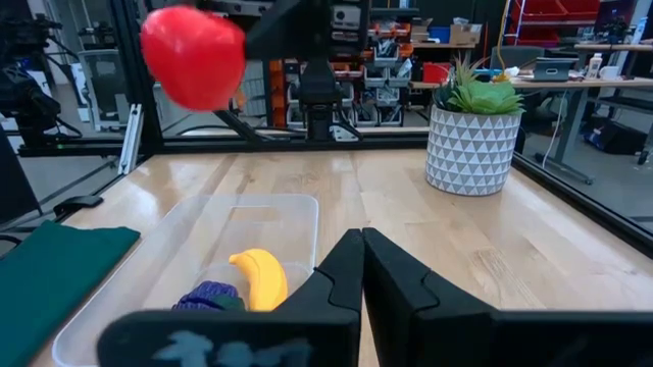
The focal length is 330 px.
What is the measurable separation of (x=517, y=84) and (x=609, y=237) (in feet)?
6.769

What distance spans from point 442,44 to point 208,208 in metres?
3.623

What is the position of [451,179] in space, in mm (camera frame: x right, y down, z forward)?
(190, -7, 506)

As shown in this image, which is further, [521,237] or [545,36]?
[545,36]

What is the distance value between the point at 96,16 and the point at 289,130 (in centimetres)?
394.4

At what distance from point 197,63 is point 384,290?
0.156m

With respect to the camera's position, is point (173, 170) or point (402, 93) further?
point (402, 93)

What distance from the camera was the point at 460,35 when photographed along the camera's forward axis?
11.391ft

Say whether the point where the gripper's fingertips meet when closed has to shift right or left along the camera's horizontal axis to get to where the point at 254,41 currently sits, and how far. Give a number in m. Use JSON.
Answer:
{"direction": "left", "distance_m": 0.055}

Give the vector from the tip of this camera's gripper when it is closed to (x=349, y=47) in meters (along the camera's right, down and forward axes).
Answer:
(0.006, -0.126, 0.150)

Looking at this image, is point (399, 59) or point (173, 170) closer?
point (173, 170)

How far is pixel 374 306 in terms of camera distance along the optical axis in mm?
84

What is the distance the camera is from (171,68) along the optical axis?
174mm

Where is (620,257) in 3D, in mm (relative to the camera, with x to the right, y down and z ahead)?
(326, 81, 364)

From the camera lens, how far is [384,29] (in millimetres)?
1966

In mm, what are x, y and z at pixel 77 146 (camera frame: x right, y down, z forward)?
(-533, -81, 695)

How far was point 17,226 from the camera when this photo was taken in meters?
1.982

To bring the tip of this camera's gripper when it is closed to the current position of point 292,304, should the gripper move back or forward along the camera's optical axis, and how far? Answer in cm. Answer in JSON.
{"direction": "back", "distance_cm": 5.1}

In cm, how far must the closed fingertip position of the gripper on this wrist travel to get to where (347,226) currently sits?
32.4

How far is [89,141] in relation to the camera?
710mm

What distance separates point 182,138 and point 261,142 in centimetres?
18.4

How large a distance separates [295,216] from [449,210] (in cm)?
21.6

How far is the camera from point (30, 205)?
207.8 centimetres

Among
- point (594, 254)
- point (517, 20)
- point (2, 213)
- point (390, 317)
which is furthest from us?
point (517, 20)

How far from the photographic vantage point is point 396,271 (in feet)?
0.238

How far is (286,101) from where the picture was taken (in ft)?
7.890

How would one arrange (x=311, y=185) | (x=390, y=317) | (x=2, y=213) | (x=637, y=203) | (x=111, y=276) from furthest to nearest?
1. (x=637, y=203)
2. (x=2, y=213)
3. (x=311, y=185)
4. (x=111, y=276)
5. (x=390, y=317)
